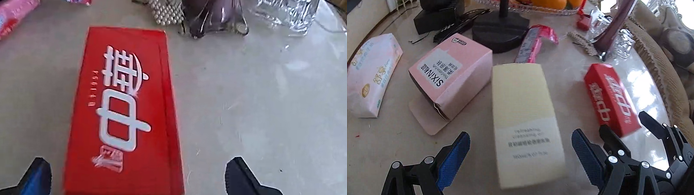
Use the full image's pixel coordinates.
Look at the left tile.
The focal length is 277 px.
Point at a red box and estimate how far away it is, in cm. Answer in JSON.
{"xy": [124, 121], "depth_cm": 11.4}
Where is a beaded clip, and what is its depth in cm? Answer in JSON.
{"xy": [162, 4], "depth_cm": 22.9}
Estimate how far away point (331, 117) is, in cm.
17.7
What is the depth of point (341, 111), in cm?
18.4
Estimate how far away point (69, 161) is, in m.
0.10
